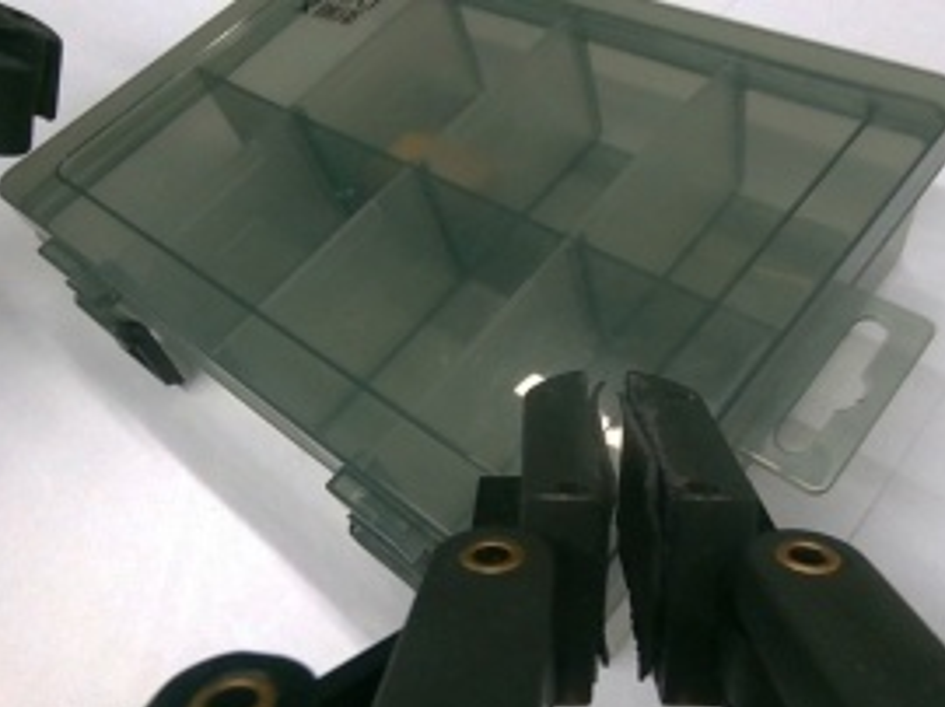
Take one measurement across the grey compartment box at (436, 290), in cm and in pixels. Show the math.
Real size ≈ 18.2 cm
Endpoints: (75, 290), (869, 290)
Apparent size = 869 − 75 = 794 px
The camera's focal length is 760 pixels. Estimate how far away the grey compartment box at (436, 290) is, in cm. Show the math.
Depth = focal length × real size ÷ apparent size = 760 × 18.2 ÷ 794 = 17.4 cm
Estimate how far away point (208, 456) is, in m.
0.198
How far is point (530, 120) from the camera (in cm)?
20.1
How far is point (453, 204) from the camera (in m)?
0.178
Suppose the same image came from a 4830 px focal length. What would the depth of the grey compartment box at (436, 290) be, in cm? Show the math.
Depth = focal length × real size ÷ apparent size = 4830 × 18.2 ÷ 794 = 110.7 cm
